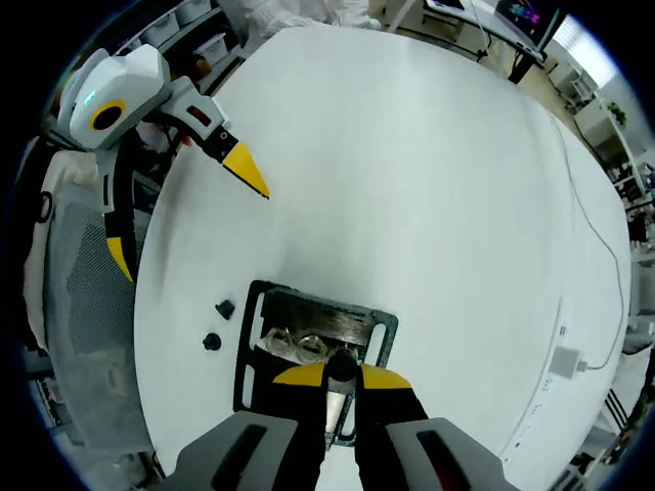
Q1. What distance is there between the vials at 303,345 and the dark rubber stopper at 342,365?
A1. Around 3.3 cm.

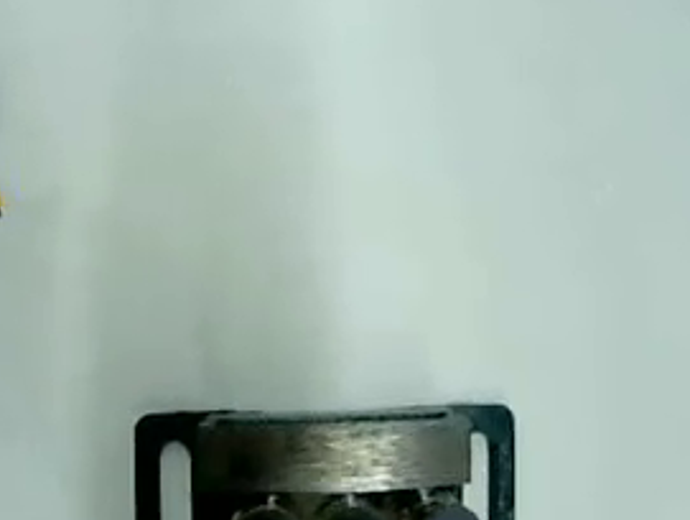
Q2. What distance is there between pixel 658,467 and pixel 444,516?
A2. Around 13.7 cm.

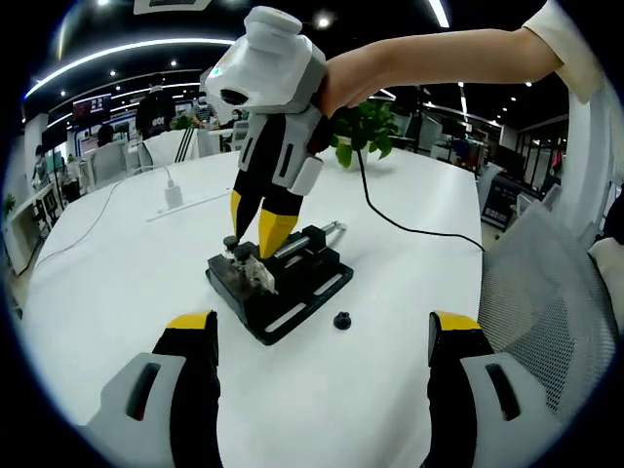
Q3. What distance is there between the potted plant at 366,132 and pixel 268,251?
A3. Around 65.7 cm.

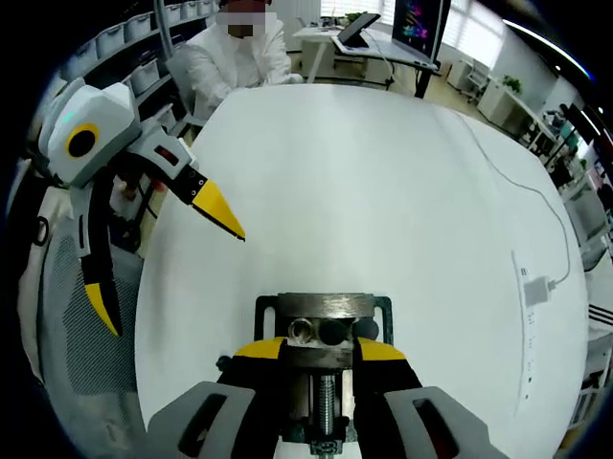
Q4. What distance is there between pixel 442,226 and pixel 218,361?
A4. Around 31.7 cm.

